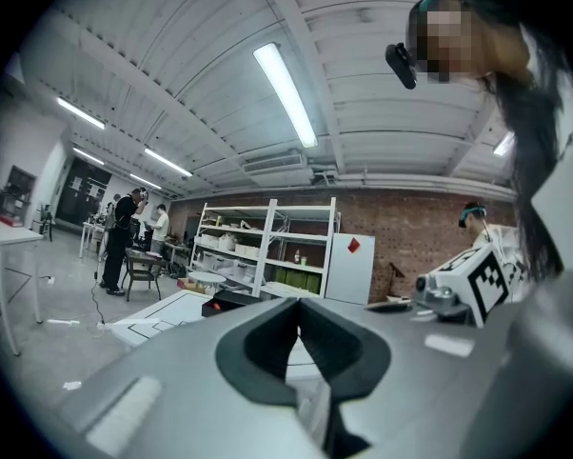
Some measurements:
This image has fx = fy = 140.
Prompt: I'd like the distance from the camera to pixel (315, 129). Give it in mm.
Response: Depth: 1827 millimetres.

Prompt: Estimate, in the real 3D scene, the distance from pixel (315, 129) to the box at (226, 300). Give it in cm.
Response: Around 227.9 centimetres.

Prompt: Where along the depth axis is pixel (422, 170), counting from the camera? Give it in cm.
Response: Looks like 188.7 centimetres.

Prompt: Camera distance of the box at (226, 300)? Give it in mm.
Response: Close to 680 millimetres.

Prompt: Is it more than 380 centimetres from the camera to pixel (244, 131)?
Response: no

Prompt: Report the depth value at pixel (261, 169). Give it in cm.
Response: That's 256.6 centimetres.

